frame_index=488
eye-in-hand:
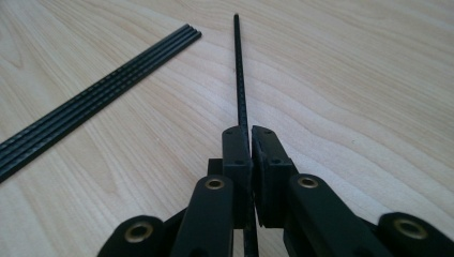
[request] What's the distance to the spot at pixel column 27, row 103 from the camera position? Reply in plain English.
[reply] In this image, the depth of the spot at pixel column 27, row 103 is roughly 16.7 centimetres.
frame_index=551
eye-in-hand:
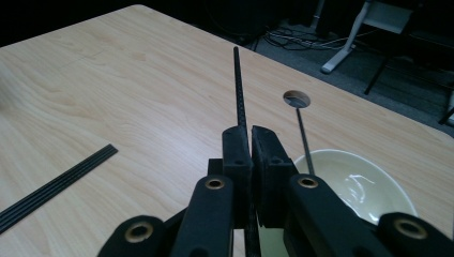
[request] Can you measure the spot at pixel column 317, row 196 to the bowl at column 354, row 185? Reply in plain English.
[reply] The spot at pixel column 317, row 196 and the bowl at column 354, row 185 sit about 23.4 centimetres from each other.
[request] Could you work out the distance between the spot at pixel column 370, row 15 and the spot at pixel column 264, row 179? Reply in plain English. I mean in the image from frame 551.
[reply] A string stretched from the spot at pixel column 370, row 15 to the spot at pixel column 264, row 179 would measure 188.5 centimetres.
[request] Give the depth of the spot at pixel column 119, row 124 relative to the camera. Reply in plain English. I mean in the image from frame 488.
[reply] The distance from the camera to the spot at pixel column 119, row 124 is 15.4 centimetres.
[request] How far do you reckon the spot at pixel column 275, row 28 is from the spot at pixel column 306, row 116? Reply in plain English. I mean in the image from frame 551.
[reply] The straight-line distance between the spot at pixel column 275, row 28 and the spot at pixel column 306, row 116 is 184.6 centimetres.
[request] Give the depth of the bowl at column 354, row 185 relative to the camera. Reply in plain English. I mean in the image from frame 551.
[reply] The distance from the camera to the bowl at column 354, row 185 is 25.9 centimetres.
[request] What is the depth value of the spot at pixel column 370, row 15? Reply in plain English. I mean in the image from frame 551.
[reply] The camera sees the spot at pixel column 370, row 15 at a depth of 152.3 centimetres.
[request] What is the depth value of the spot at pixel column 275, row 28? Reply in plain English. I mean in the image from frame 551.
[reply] In camera coordinates, the spot at pixel column 275, row 28 has a depth of 200.6 centimetres.
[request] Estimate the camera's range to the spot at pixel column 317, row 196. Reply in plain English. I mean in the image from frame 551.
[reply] The spot at pixel column 317, row 196 appears at a camera distance of 6.3 centimetres.
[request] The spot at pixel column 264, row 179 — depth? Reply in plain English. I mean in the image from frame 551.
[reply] The spot at pixel column 264, row 179 is at a depth of 7.6 centimetres.
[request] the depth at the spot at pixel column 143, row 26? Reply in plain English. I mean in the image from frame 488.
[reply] The picture puts the spot at pixel column 143, row 26 at a depth of 20.0 centimetres.
